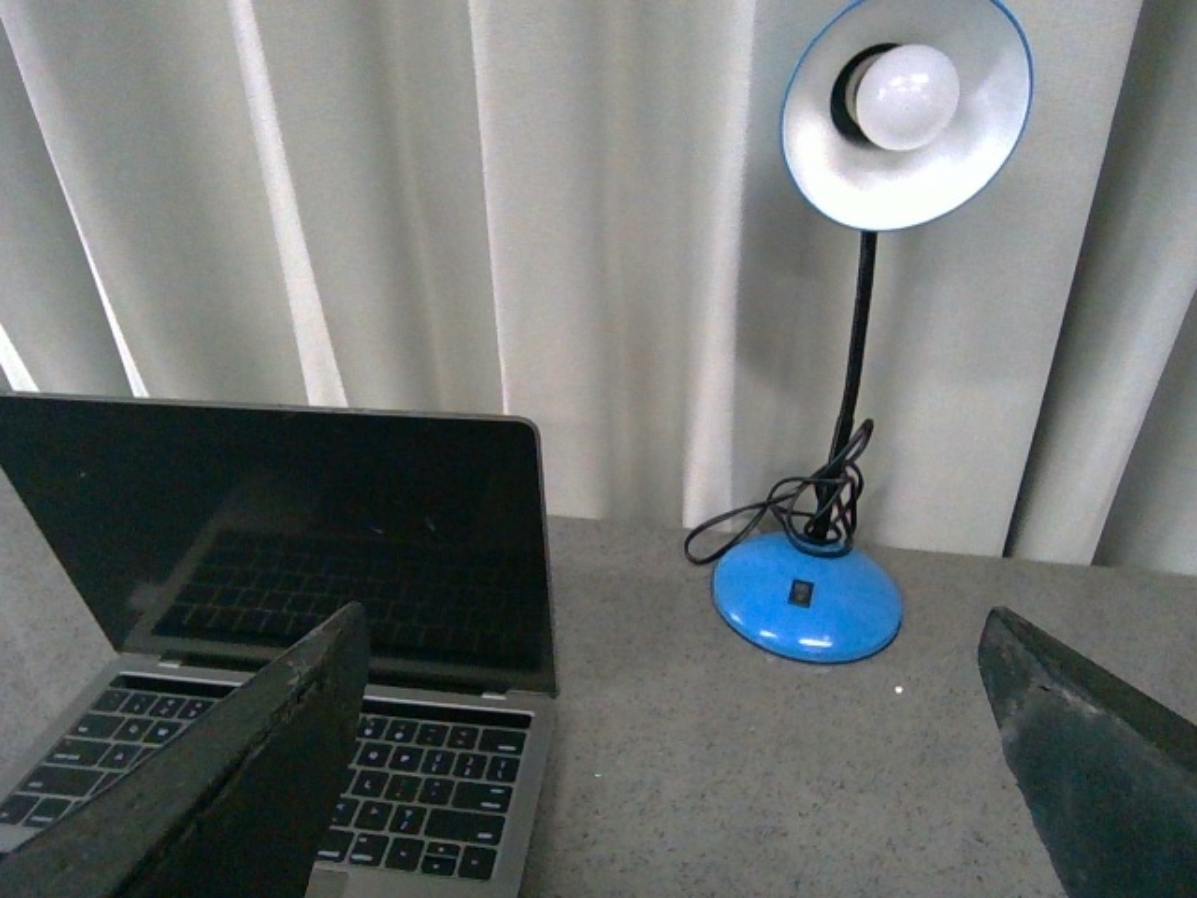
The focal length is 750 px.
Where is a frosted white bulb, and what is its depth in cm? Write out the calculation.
Position in the image: (902, 96)
Endpoints: (855, 98), (958, 98)
Size in pixels = 958 - 855 = 103 px
True size ≈ 4.8 cm
Distance from the camera = focal length * true size / size in pixels = 750 * 4.8 / 103 = 35.0 cm
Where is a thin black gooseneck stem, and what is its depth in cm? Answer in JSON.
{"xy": [859, 337], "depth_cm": 49.9}
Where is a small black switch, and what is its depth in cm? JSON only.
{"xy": [803, 592], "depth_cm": 52.7}
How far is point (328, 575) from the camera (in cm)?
42.9
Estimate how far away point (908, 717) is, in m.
0.468
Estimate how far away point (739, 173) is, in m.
0.490
